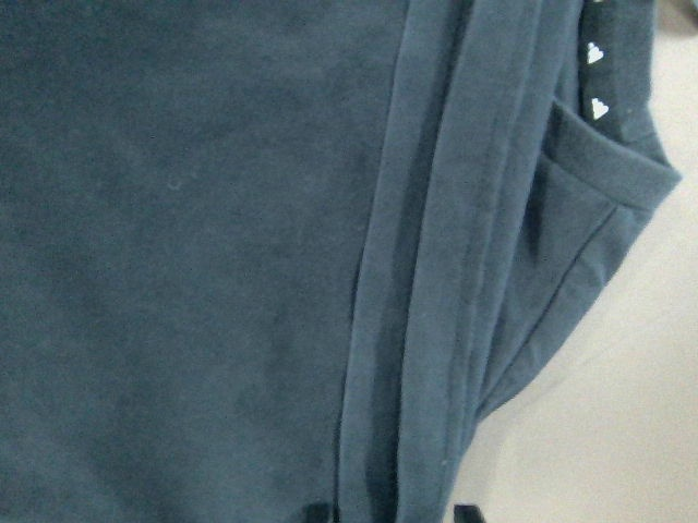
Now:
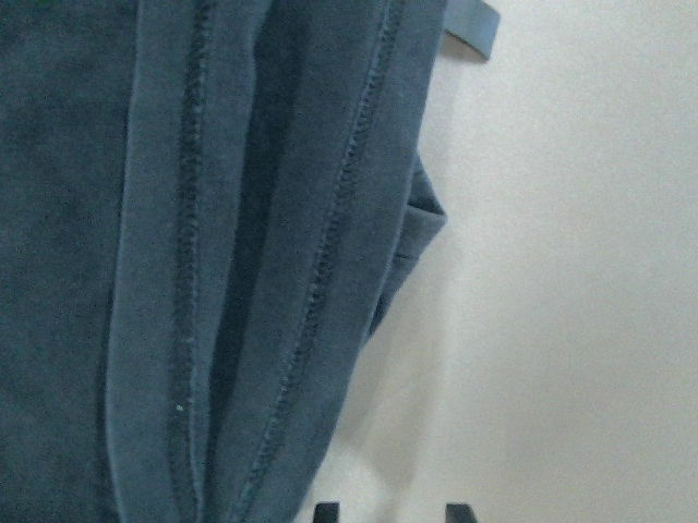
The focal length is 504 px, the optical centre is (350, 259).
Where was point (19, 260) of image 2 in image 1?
[323, 201]
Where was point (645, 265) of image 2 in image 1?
out of view
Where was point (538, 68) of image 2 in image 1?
out of view
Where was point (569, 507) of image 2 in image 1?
out of view
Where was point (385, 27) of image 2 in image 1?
out of view
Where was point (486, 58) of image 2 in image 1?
out of view
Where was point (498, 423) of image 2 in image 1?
out of view
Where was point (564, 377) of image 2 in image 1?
out of view
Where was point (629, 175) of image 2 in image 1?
out of view
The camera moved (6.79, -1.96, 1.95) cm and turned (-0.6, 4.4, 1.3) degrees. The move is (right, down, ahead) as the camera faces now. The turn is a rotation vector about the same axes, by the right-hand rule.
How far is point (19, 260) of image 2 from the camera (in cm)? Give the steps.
Match in image 1: (323, 201)
Lens distortion: small
Without the rotation = (323, 201) rotated by (0.6, -4.4, -1.3) degrees = (283, 196)
Shift in x = 283 - 19 = 264 px
Pixels from centre = 283 - 350 = -67 px
Depth = (focal length * move right - pixels from centre * move ahead) / shift = (504 * 6.79 - (-67) * 1.95) / 264 = (3422.16 - (-130.65)) / 264 = 3552.81 / 264 = 13.5 cm
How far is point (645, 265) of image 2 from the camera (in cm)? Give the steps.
Match in image 1: out of view, so can't triangulate
Depth by eye: about 19.1 cm
